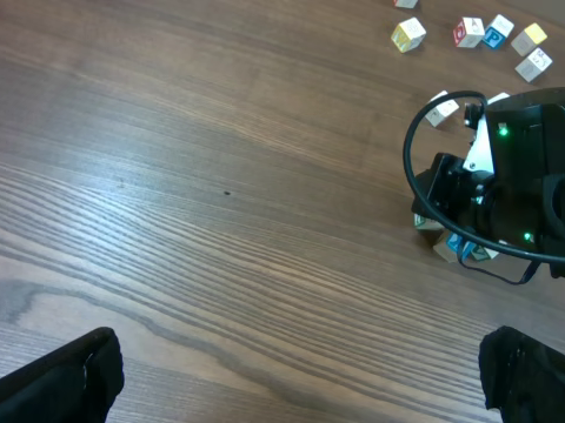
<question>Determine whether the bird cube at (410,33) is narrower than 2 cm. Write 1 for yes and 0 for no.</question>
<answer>0</answer>
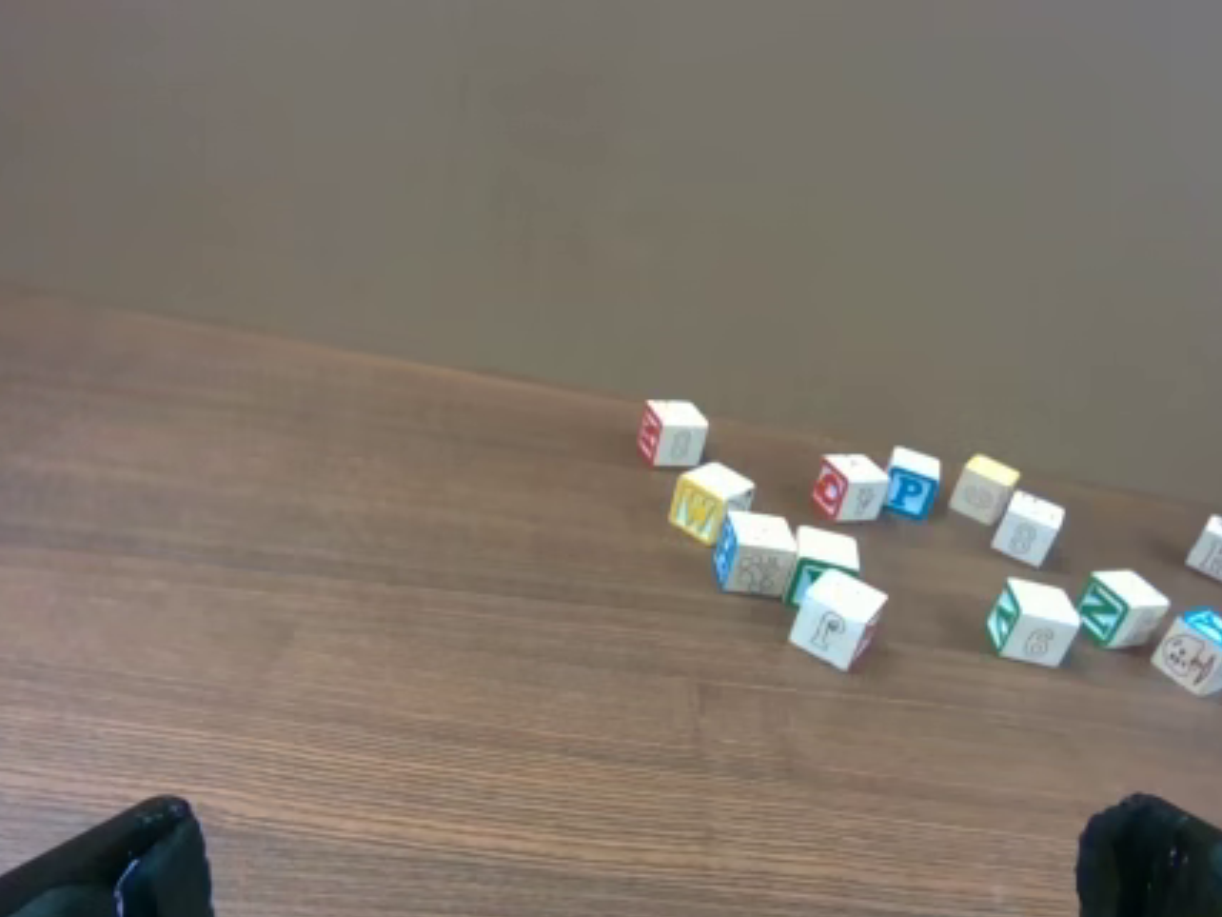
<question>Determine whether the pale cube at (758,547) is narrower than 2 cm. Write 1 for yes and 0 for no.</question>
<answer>0</answer>
